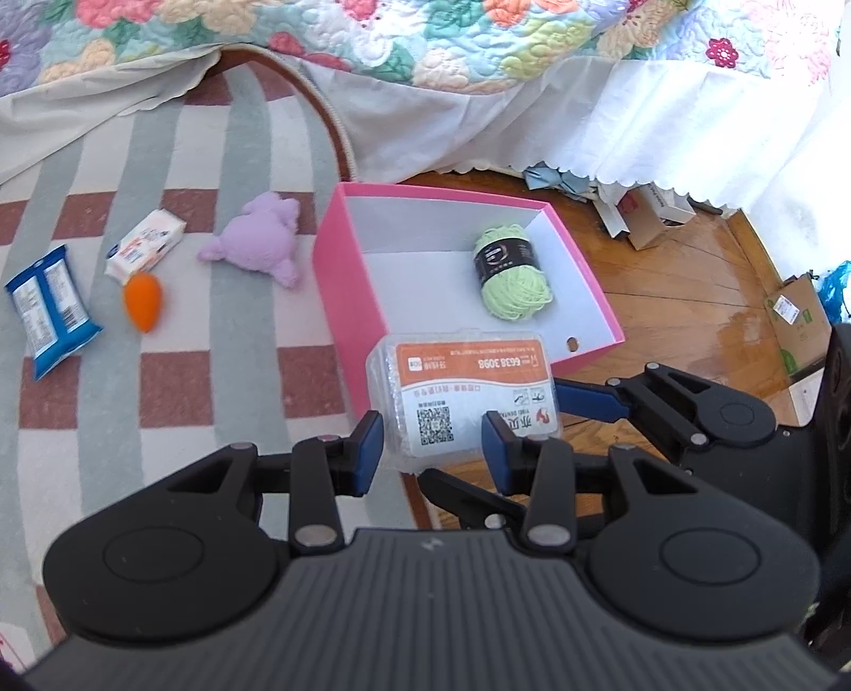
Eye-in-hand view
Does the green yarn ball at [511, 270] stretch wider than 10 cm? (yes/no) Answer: no
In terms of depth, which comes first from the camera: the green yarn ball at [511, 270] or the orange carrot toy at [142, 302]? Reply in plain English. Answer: In this photo, of the green yarn ball at [511, 270] and the orange carrot toy at [142, 302], the one closer to the camera is the orange carrot toy.
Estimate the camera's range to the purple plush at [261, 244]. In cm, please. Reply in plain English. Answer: The purple plush at [261, 244] sits 35.0 cm from the camera.
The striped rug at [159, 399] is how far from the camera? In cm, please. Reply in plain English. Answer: The estimated depth of the striped rug at [159, 399] from the camera is 27.6 cm.
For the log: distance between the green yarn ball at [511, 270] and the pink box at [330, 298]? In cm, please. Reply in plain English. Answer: Going straight from the green yarn ball at [511, 270] to the pink box at [330, 298] covers 20.5 cm.
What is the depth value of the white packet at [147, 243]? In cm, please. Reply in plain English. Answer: The white packet at [147, 243] is at a depth of 30.7 cm.
